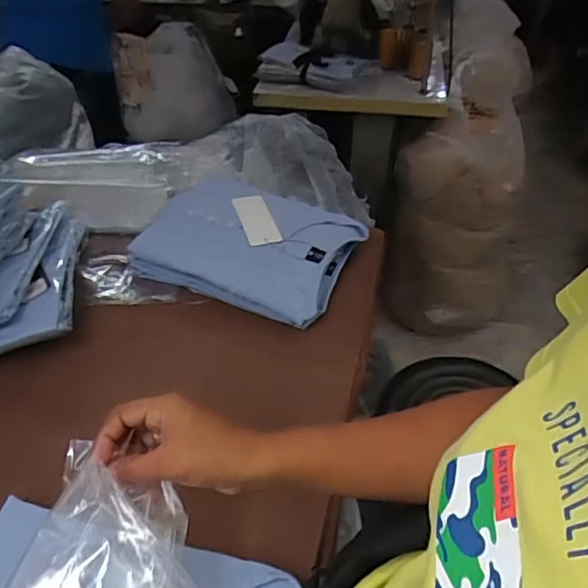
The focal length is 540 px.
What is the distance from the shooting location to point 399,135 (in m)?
1.56

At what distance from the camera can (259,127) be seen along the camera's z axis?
1014 millimetres

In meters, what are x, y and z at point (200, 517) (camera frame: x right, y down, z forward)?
(-0.081, 0.193, 0.470)

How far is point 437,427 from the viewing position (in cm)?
40.8

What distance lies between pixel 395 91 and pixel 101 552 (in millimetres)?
1359

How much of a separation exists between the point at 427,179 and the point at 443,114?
210 mm

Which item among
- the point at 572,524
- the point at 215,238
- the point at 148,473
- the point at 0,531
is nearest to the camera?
the point at 572,524

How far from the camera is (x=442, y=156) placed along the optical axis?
143.1 cm

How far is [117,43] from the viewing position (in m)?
1.82

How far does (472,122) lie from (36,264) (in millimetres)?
1277

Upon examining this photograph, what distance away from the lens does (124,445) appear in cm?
42.4

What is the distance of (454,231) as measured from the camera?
152.8cm

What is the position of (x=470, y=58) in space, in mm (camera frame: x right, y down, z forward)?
(560, -750, 1734)

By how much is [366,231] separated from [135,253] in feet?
1.07

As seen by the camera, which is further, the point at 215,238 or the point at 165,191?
the point at 165,191

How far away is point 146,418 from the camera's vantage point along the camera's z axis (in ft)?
1.34

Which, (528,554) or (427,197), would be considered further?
(427,197)

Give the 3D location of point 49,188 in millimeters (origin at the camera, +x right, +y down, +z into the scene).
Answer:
(-375, -162, 835)

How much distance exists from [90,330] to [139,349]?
0.07m

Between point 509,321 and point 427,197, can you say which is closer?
point 427,197

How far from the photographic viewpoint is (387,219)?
1.52 m

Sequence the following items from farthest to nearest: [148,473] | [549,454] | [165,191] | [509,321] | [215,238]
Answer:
[509,321]
[165,191]
[215,238]
[148,473]
[549,454]

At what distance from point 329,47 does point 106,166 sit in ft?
2.89
